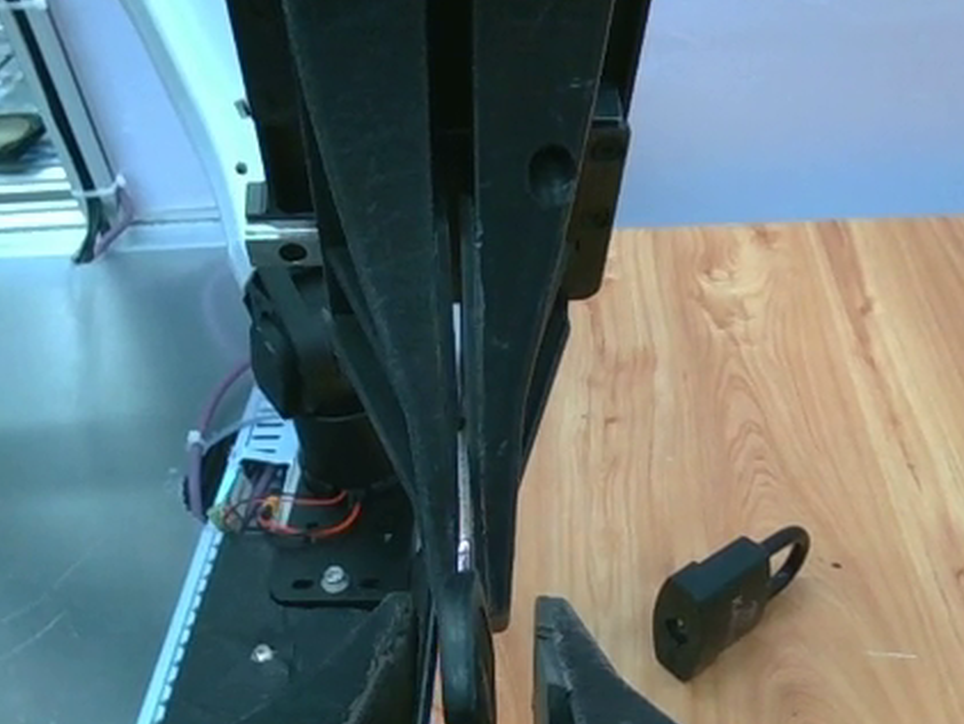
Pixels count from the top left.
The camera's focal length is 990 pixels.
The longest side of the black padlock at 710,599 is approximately 8.8 centimeters.
